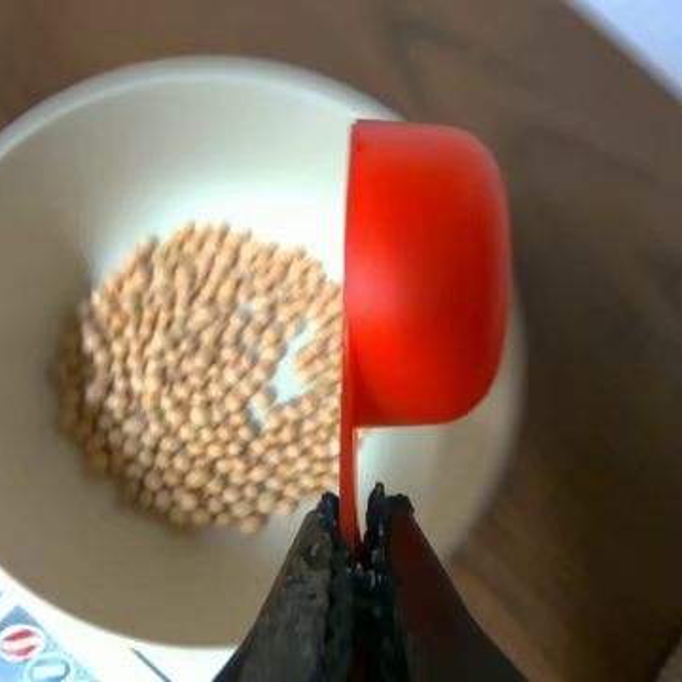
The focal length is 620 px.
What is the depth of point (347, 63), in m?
0.322
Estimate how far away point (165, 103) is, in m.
0.189
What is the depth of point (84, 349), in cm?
21.8
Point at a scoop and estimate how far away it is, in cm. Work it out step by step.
Pixel: (429, 233)
Endpoints: (344, 332), (505, 336)
Span in pixels = √((505 − 344)² + (336 − 332)²) = 161 px
Actual span ≈ 2.6 cm
Distance = focal length × actual span ÷ span in pixels = 620 × 2.6 ÷ 161 = 10.0 cm
